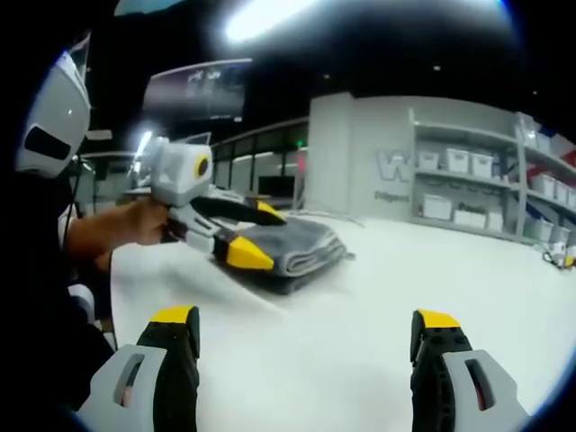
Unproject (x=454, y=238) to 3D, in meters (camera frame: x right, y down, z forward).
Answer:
(0.653, 0.068, 0.609)

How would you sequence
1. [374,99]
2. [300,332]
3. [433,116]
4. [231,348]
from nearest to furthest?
[231,348] < [300,332] < [433,116] < [374,99]

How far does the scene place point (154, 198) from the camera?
0.18 meters

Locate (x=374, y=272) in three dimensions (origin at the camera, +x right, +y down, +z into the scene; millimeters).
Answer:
(133, 87, 311)

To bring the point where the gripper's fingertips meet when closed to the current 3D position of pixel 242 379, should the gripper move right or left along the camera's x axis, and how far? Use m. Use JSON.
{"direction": "left", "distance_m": 0.052}

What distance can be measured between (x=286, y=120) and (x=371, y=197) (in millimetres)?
2494

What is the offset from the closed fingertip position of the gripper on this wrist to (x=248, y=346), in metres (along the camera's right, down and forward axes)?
(-0.055, 0.051, 0.007)

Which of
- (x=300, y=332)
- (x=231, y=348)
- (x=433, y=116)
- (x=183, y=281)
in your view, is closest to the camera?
(x=231, y=348)

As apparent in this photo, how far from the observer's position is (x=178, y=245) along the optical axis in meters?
0.38

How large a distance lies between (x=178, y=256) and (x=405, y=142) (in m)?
2.97

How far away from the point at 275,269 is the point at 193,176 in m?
0.15

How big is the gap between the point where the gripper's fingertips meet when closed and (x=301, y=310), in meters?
0.09

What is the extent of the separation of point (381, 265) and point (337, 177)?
283.5 cm

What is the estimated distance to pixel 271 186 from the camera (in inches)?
146.57

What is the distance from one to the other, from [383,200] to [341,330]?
276.6cm

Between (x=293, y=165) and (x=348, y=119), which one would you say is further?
(x=293, y=165)

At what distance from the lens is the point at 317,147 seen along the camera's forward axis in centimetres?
319.7

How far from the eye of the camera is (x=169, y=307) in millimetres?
163

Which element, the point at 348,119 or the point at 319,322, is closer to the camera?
the point at 319,322

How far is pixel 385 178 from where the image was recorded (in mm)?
2560

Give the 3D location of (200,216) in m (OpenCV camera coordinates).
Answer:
(-0.114, -0.007, 0.198)

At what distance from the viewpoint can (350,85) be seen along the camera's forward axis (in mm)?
2631

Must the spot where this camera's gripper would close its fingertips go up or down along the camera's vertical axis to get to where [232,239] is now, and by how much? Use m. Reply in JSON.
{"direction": "up", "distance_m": 0.038}

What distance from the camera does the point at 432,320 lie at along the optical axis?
2.99 inches

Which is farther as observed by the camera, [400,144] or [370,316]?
[400,144]

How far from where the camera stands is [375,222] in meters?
0.95

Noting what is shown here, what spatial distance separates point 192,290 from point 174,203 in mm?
114
